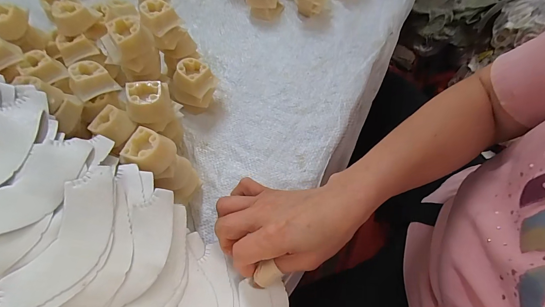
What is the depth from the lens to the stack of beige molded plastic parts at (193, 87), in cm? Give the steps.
Edge pixels: (200, 59), (185, 106)
Physical size across the line of sight ~ 5.8 cm
Apparent size = sqrt((200 - 185)**2 + (106 - 59)**2) = 49 px
Focal length ~ 280 px
Distance = focal length * physical size / apparent size = 280 * 5.8 / 49 = 33.1 cm
